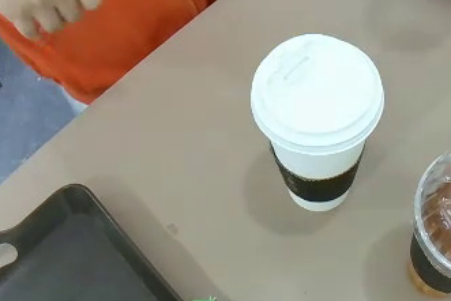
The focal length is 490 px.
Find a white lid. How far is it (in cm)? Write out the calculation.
Location: (316, 85)
Opposite edges: (251, 93), (383, 93)
Span in the image = 383 - 251 = 132 px
True span ≈ 8.9 cm
Depth = focal length · true span / span in the image = 490 · 8.9 / 132 = 33.0 cm
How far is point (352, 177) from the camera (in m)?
0.417
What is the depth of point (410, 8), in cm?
54.1
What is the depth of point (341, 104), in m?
0.315
